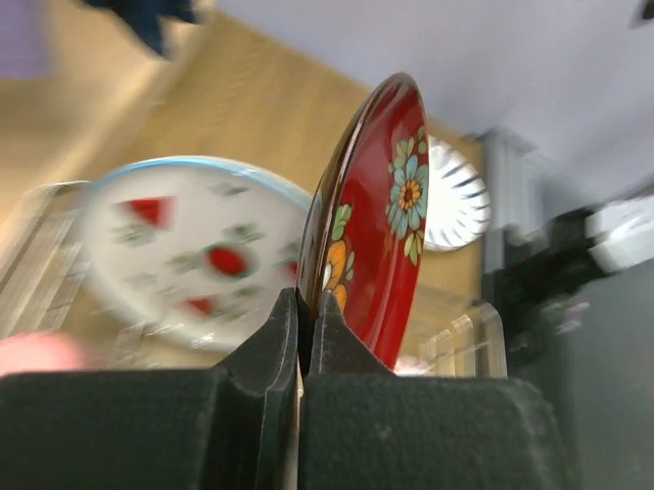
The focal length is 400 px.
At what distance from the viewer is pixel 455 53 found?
0.638 m

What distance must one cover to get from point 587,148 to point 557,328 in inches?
14.28

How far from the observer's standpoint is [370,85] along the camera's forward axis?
0.663 meters

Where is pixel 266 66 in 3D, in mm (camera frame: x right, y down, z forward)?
(-94, -270, 586)

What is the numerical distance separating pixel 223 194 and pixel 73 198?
0.126 metres

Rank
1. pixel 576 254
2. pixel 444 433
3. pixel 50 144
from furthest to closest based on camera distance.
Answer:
pixel 576 254
pixel 50 144
pixel 444 433

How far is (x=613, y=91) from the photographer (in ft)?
2.060

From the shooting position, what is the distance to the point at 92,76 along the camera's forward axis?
1.529 ft

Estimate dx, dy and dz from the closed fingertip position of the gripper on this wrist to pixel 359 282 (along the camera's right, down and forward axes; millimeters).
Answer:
(20, -4, 38)

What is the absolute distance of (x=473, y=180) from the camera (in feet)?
2.035

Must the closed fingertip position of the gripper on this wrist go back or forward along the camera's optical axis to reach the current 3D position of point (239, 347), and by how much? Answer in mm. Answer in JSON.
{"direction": "back", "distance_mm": 57}

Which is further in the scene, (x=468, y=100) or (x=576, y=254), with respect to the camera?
(x=468, y=100)

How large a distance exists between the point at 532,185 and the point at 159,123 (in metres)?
0.600

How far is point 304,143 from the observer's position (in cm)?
54.6

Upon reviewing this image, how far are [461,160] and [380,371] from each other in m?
0.624

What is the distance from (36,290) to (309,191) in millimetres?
305

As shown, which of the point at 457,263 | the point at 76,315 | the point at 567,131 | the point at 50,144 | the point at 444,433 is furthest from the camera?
the point at 567,131

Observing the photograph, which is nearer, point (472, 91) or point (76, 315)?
point (76, 315)

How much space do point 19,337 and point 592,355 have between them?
655 millimetres

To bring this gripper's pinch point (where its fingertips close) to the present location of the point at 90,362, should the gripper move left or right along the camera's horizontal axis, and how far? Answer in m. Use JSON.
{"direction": "left", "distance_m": 0.140}

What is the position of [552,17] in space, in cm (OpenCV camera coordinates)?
(31.9, -33.3, 56.7)

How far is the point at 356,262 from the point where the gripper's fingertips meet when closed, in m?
0.040

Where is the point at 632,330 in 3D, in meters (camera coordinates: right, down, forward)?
(0.473, 0.126, 0.619)

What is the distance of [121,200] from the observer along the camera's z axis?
26.6 cm

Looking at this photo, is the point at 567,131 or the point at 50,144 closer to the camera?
the point at 50,144

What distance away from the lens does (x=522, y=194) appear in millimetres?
673

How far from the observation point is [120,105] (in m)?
0.407
